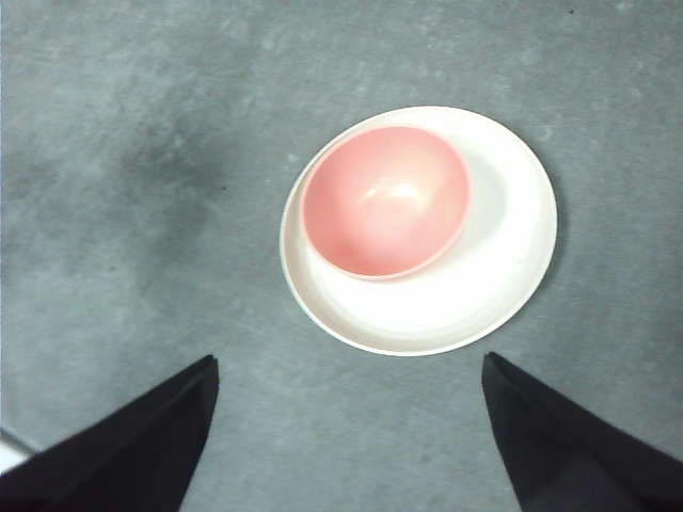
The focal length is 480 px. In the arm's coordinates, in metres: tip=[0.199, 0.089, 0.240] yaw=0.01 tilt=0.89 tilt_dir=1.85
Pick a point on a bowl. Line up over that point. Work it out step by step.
Bowl: pixel (384, 201)
Spot straight below the gripper: (451, 451)
Error right in the image ~ -0.037 m
Error up in the image ~ 0.192 m
Image right, in the arm's axes = (cos(yaw), sin(yaw)) = (cos(0.01), sin(0.01)) = (1.000, 0.010)
Image up, in the arm's axes = (-sin(yaw), cos(yaw)) = (-0.010, 1.000)
Move = error right * image right + error up * image up = -0.037 * (1.000, 0.010) + 0.192 * (-0.010, 1.000) = (-0.039, 0.192) m
New position = tip + move = (0.199, 0.089) + (-0.039, 0.192) = (0.160, 0.281) m
Length of the move = sqrt((-0.039)**2 + 0.192**2) = 0.196 m
Lined up before the move (within 0.02 m)? 0.196 >= 0.02, so no
